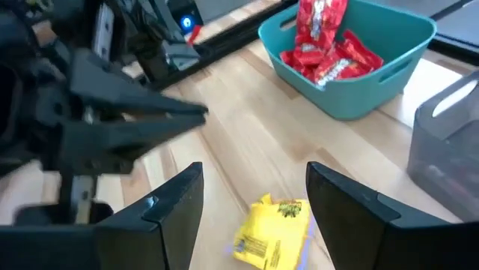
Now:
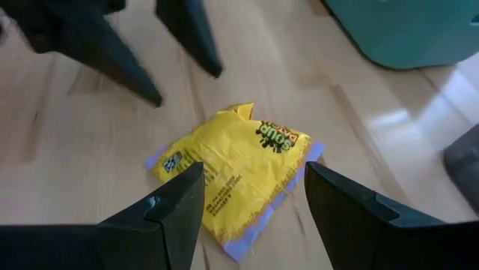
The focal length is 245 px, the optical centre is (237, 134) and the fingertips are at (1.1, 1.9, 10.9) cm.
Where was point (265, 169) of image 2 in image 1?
[291, 230]
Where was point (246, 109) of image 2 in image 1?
[267, 198]
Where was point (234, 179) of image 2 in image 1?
[277, 243]
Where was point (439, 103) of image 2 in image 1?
[398, 130]
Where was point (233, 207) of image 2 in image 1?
[284, 258]
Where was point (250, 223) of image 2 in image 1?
[297, 265]
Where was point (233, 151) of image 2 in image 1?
[271, 227]
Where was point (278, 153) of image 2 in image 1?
[294, 217]
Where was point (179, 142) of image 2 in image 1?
[239, 232]
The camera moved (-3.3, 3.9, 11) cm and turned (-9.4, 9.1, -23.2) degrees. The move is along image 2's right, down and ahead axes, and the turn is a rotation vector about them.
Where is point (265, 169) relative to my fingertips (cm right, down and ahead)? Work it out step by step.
Match in image 1: (291, 230)
Lens distortion: small
Corrected for the turn = (291, 230) rotated by (9.4, -9.1, 23.2) degrees = (219, 191)
Shift in x = 219 − 265 = -46 px
Pixels from centre = 219 − 237 = -18 px
Depth = (focal length × move right − pixels from centre × move ahead) ÷ shift = (245 × (-3.3) − (-18) × 11) ÷ (-46) = (-808.5 − (-198)) ÷ (-46) = -610.5 ÷ (-46) = 13.3 cm
Right of the camera = (x − centre x) × depth ÷ focal length = (265 − 237) × 13.3 ÷ 245 = 1.5 cm
Down from the camera = (y − centre y) × depth ÷ focal length = (169 − 134) × 13.3 ÷ 245 = 1.9 cm
From the fingertips = (right, down, depth) − fingertips = (1.5, 1.9, 13.3) − (1.1, 1.9, 10.9) = (0.4, 0.0, 2.4) cm
Between the fingers? no
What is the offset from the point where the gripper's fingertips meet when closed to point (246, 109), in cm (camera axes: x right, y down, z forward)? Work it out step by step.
Match in image 1: (267, 198)
Lens distortion: small
Corrected for the turn = (267, 198) rotated by (9.4, -9.1, 23.2) degrees = (210, 156)
Shift in y = 156 − 109 = 47 px
Pixels from centre = 156 − 134 = 22 px
Depth = (focal length × move down − pixels from centre × move ahead) ÷ shift = (245 × 3.9 − 22 × 11) ÷ 47 = (955.5 − 242) ÷ 47 = 713.5 ÷ 47 = 15.2 cm
Right of the camera = (x − centre x) × depth ÷ focal length = (246 − 237) × 15.2 ÷ 245 = 0.6 cm
Down from the camera = (y − centre y) × depth ÷ focal length = (109 − 134) × 15.2 ÷ 245 = -1.6 cm
From the fingertips = (right, down, depth) − fingertips = (0.6, -1.6, 15.2) − (1.1, 1.9, 10.9) = (-0.5, -3.5, 4.3) cm
Between the fingers? no
